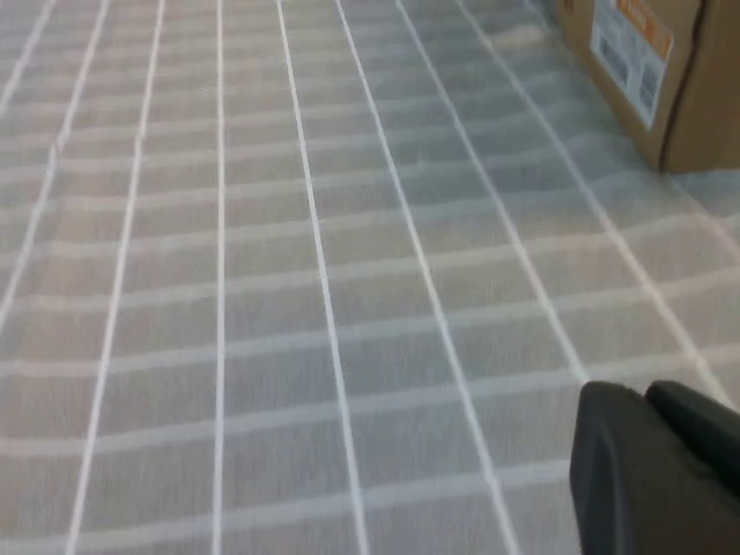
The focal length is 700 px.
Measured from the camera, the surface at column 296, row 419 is 27.3 centimetres away.
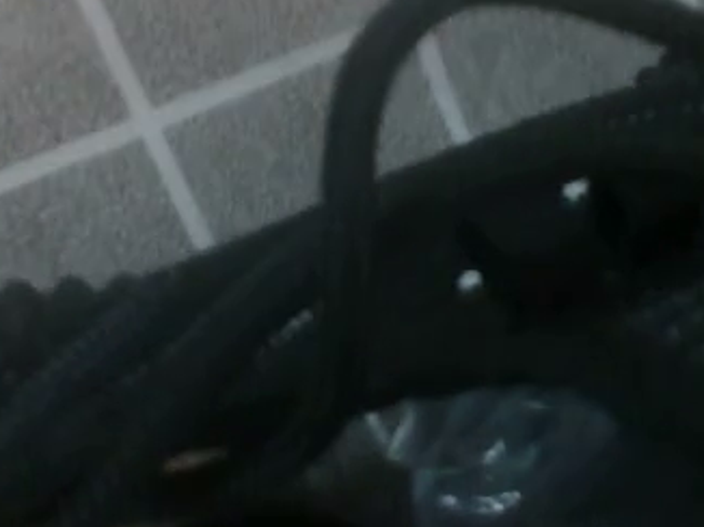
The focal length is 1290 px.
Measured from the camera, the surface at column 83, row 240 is 17.3 centimetres away.
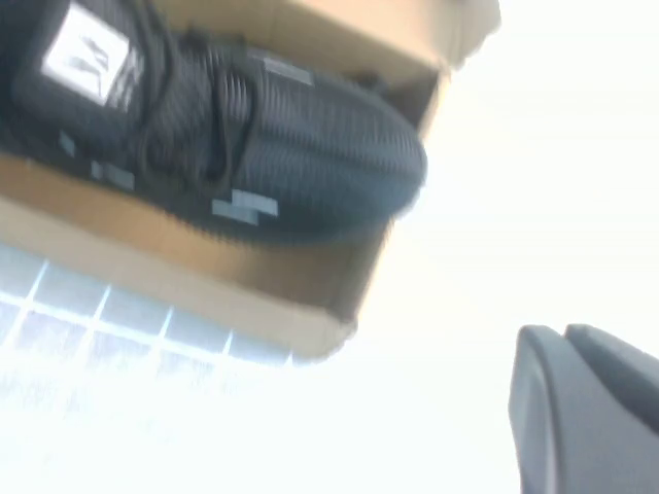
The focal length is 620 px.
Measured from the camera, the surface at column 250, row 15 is 44.4 centimetres away.
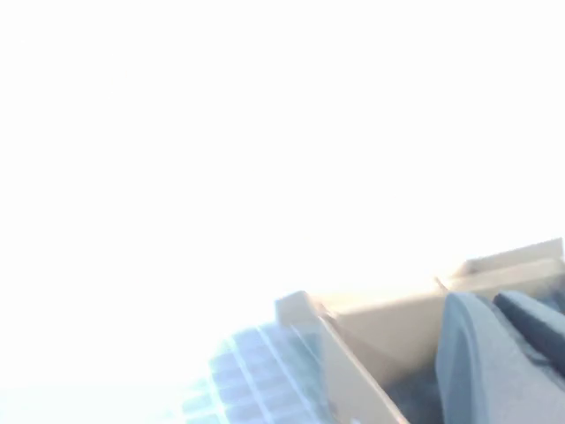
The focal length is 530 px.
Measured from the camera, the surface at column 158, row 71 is 65.2 centimetres away.
